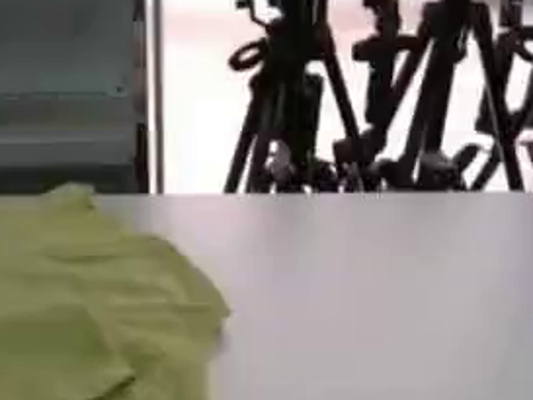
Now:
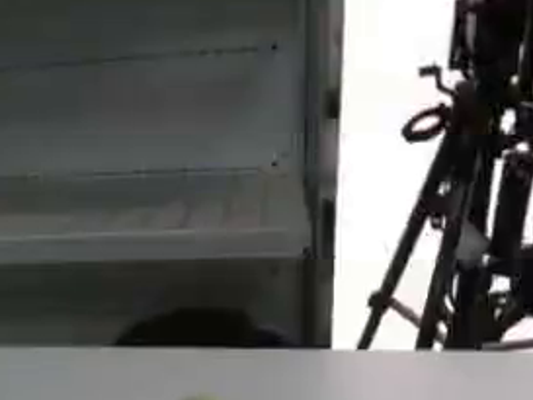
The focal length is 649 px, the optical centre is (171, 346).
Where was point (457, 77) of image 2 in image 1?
[274, 12]
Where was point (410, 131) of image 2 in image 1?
[238, 61]
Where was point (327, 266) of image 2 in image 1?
[144, 166]
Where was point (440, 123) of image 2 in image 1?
[259, 54]
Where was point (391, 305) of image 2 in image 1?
hidden
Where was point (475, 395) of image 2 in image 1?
[192, 215]
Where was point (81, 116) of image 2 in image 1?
out of view
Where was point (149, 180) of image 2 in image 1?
out of view
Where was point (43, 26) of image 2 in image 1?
out of view
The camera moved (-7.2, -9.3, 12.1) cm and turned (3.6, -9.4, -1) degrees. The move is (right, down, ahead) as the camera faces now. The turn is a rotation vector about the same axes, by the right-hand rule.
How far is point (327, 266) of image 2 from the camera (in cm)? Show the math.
Match in image 1: (144, 166)
Lens distortion: small
With the camera's turn undone = (144, 166) rotated by (-3.6, 9.4, 1) degrees = (253, 209)
Disparity in x = 253 − 327 = -74 px
Pixels from centre = 253 − 171 = 82 px
Depth = (focal length × move right − pixels from centre × move ahead) / disparity = (649 × (-7.2) − 82 × 12.1) / (-74) = (-4672.8 − 992.2) / (-74) = -5665 / (-74) = 76.6 cm
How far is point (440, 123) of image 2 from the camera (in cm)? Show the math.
Match in image 1: (259, 54)
Lens distortion: small
With the camera's turn undone = (259, 54) rotated by (-3.6, 9.4, 1) degrees = (372, 95)
Disparity in x = 372 − 440 = -68 px
Pixels from centre = 372 − 171 = 201 px
Depth = (focal length × move right − pixels from centre × move ahead) / disparity = (649 × (-7.2) − 201 × 12.1) / (-68) = (-4672.8 − 2432.1) / (-68) = -7104.9 / (-68) = 104.5 cm
